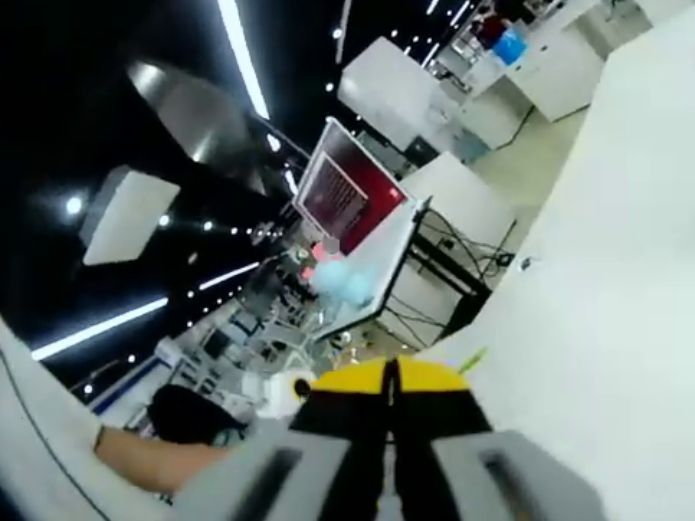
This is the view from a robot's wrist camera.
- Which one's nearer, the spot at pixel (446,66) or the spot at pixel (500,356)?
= spot at pixel (500,356)
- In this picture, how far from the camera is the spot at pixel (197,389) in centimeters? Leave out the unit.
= 449
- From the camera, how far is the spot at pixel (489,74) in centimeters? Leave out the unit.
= 247
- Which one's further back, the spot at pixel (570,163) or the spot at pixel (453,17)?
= spot at pixel (453,17)
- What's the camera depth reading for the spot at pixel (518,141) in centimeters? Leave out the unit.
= 288
